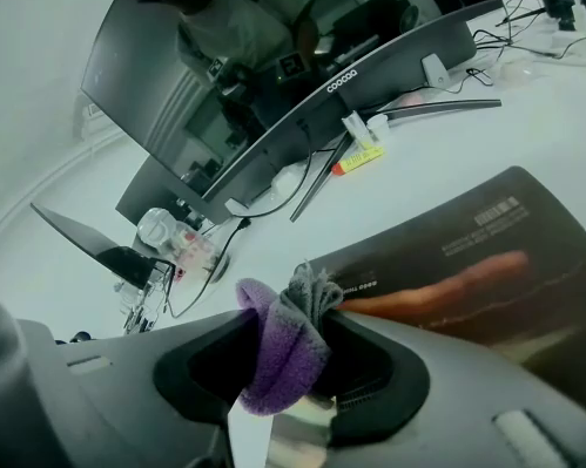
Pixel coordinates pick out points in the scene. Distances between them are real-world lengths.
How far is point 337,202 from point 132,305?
1.875 m

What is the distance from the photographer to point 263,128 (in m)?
0.227

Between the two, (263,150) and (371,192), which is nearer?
(371,192)

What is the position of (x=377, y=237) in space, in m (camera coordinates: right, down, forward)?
(0.076, 0.004, 0.152)

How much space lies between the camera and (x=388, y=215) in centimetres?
15.8

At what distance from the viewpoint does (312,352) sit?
0.285 feet

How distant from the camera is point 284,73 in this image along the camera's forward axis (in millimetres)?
172

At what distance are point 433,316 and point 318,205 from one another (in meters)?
0.194

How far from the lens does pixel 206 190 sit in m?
0.311

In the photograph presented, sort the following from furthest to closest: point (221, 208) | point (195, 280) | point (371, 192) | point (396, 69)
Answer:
point (221, 208) → point (195, 280) → point (396, 69) → point (371, 192)

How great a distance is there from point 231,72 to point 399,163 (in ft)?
0.793

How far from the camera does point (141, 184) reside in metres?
0.735

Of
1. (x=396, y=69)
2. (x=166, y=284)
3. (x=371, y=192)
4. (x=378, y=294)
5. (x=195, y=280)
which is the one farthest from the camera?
(x=166, y=284)

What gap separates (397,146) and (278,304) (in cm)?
24.2

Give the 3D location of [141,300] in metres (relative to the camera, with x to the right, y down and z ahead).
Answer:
(-1.107, 0.514, 1.036)

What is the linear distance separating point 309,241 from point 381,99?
302 millimetres

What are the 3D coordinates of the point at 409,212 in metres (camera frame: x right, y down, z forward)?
(0.104, -0.018, 0.142)

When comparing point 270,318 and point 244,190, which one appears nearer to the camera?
point 270,318

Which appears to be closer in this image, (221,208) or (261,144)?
(261,144)

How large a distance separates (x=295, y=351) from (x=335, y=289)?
0.045 m

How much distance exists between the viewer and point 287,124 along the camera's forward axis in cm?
22.2

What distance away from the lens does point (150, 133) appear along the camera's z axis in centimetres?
22.3

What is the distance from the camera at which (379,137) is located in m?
0.234
